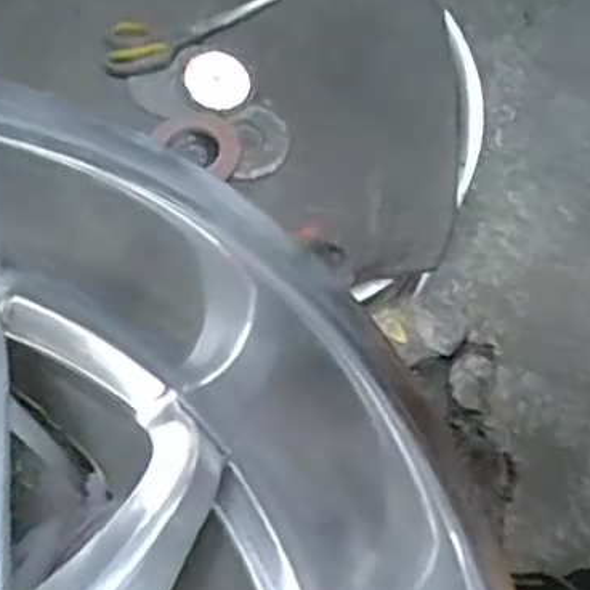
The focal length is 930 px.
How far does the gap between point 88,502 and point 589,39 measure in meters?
0.988

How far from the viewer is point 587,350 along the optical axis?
1.247m

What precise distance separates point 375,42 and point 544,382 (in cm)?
53.2

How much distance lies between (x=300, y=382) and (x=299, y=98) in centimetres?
56.3

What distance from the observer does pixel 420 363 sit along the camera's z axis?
49.2 centimetres

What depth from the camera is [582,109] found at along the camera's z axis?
137.3 cm

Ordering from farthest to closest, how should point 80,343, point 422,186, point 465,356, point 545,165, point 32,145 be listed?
point 545,165 → point 422,186 → point 465,356 → point 80,343 → point 32,145

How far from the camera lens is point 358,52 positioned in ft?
3.043

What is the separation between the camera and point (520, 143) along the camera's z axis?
1349 millimetres

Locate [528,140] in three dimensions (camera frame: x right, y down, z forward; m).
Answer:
(0.334, -0.222, 1.354)

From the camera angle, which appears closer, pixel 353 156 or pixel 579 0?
pixel 353 156

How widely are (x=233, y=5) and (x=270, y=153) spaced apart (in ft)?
0.673

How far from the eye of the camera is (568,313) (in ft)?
4.148

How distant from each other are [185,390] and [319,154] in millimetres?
512

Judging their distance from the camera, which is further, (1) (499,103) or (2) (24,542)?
(1) (499,103)

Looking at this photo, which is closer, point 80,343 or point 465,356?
point 80,343

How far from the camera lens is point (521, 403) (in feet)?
3.988

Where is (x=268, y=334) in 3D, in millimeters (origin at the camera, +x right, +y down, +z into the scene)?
(-12, 17, 401)

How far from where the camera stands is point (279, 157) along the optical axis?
0.902m

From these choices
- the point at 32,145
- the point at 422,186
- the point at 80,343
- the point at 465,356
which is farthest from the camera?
the point at 422,186

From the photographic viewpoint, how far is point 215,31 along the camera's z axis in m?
0.937

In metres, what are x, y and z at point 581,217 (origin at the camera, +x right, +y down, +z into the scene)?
(0.399, -0.109, 1.321)

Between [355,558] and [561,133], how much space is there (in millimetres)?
1055
